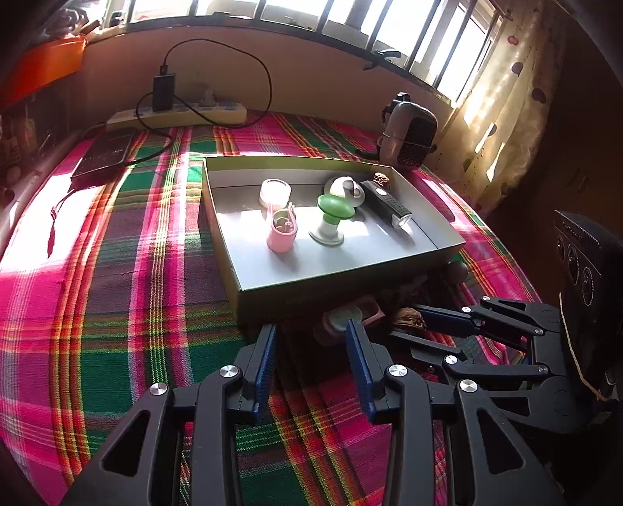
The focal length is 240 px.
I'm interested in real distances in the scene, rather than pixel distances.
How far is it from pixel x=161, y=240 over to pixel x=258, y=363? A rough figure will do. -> About 13 cm
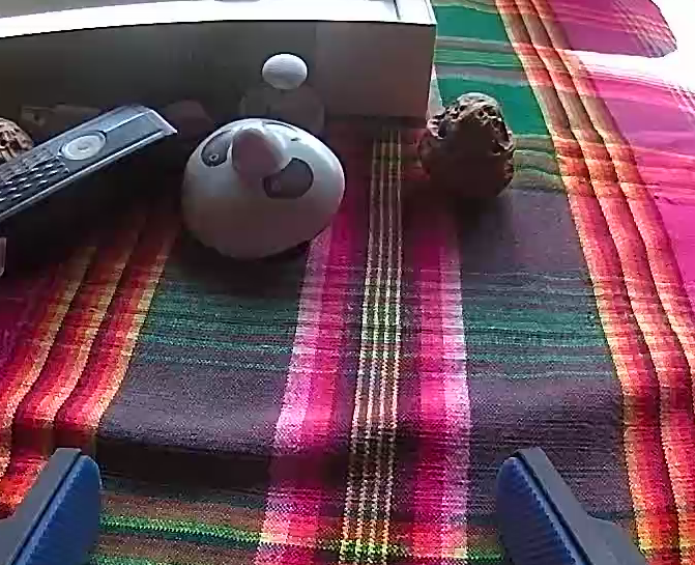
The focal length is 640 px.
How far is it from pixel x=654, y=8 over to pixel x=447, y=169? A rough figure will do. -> About 25 cm
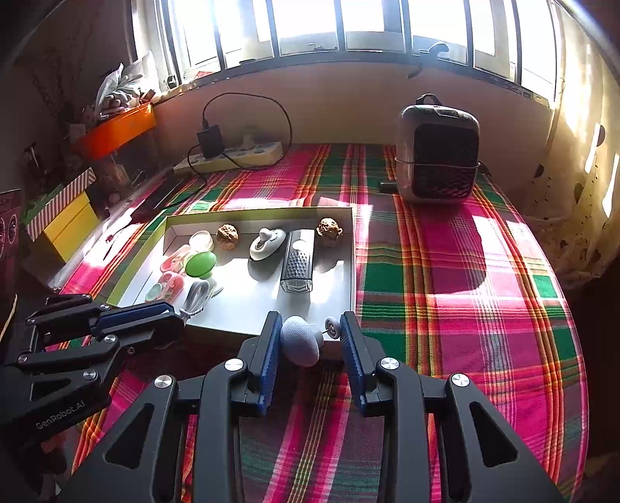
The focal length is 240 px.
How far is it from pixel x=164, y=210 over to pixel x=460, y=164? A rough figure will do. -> About 47 cm
